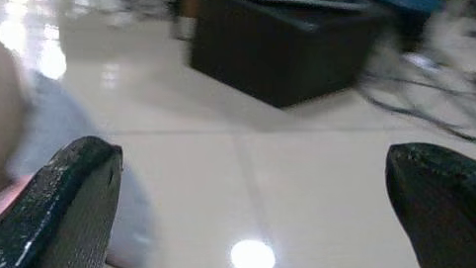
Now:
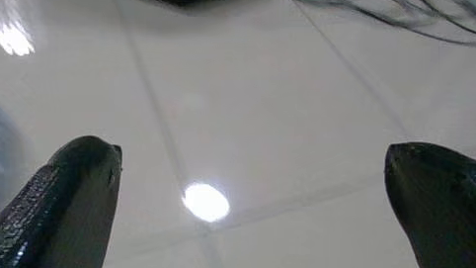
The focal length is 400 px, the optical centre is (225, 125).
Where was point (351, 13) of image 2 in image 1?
[424, 123]
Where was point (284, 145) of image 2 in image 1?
[357, 247]
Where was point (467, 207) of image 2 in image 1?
on the gripper
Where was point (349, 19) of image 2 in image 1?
[422, 129]
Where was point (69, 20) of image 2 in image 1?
[186, 107]
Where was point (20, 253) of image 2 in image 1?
on the gripper
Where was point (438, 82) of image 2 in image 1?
out of view
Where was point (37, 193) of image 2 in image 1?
on the gripper
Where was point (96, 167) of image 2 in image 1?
on the gripper
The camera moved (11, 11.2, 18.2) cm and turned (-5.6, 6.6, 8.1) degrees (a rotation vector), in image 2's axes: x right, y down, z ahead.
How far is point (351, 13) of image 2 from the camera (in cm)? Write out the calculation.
Match in image 1: (424, 123)
Lens distortion: small
With the camera's turn undone = (424, 123) rotated by (5.6, -6.6, -8.1) degrees = (366, 61)
Disparity in y = 61 - 13 = 48 px
Pixels from centre = 61 - 125 = -64 px
Depth = (focal length × move down - pixels from centre × move ahead) / disparity = (400 × 11.2 - (-64) × 18.2) / 48 = (4480 - (-1164.8)) / 48 = 5644.8 / 48 = 117.6 cm
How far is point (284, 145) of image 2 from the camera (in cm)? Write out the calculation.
Match in image 1: (357, 247)
Lens distortion: small
With the camera's turn undone = (357, 247) rotated by (5.6, -6.6, -8.1) degrees = (318, 187)
Disparity in y = 187 - 145 = 42 px
Pixels from centre = 187 - 125 = 62 px
Depth = (focal length × move down - pixels from centre × move ahead) / disparity = (400 × 11.2 - 62 × 18.2) / 42 = (4480 - 1128.4) / 42 = 3351.6 / 42 = 79.8 cm
